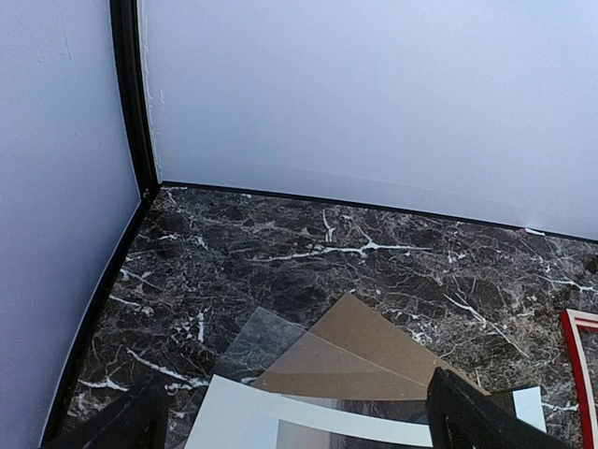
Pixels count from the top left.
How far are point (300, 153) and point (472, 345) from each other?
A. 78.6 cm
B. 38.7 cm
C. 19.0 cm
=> B.
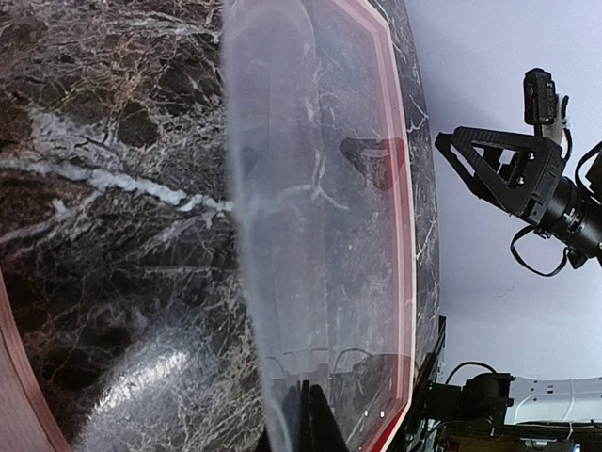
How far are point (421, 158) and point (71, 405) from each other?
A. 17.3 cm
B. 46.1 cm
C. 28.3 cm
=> B.
